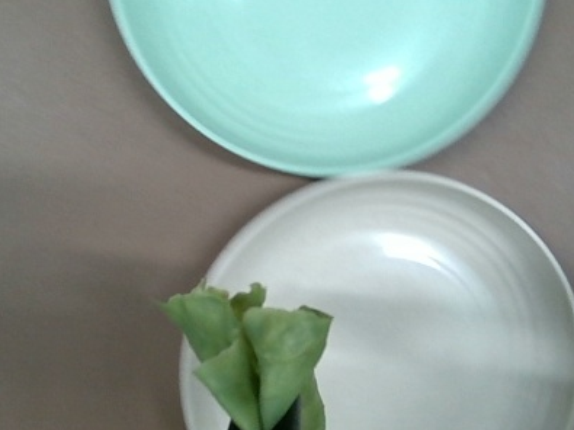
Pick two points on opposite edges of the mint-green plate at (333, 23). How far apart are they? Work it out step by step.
Actual span ≈ 18.6 cm
Edges: (119, 26), (536, 26)
Span in the image = 536 − 119 = 417 px
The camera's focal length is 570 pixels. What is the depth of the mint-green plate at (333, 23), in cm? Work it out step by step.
Distance = focal length × actual span ÷ span in the image = 570 × 18.6 ÷ 417 = 25.4 cm
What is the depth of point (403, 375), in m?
0.288
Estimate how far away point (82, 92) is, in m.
0.271
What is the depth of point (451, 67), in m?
0.268
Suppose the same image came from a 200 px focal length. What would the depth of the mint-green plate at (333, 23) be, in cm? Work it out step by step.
Distance = focal length × actual span ÷ span in the image = 200 × 18.6 ÷ 417 = 8.9 cm
